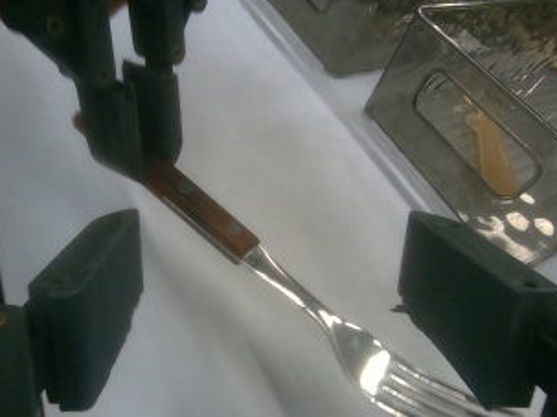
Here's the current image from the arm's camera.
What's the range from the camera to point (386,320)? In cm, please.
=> Estimated at 21.0 cm.
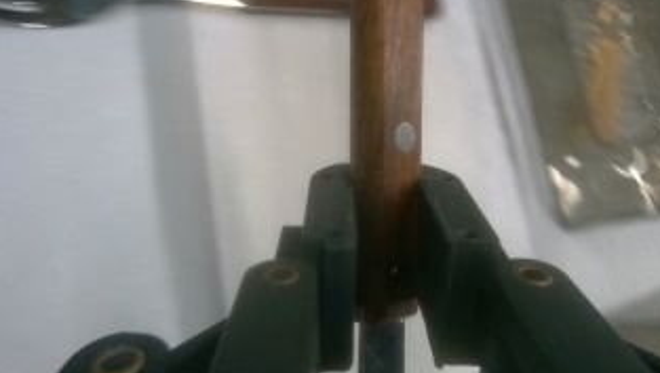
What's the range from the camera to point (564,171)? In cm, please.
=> Estimated at 22.7 cm.
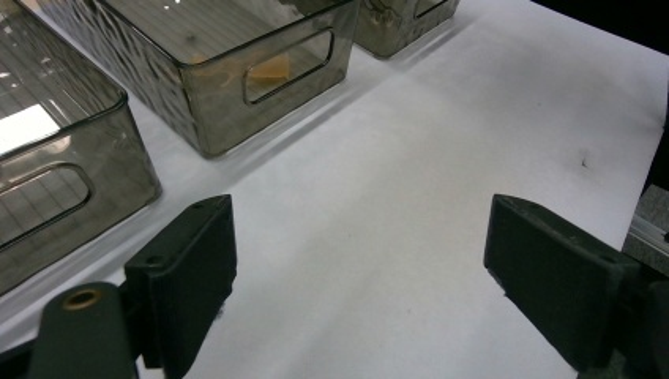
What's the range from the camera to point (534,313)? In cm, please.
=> Estimated at 8.1 cm.
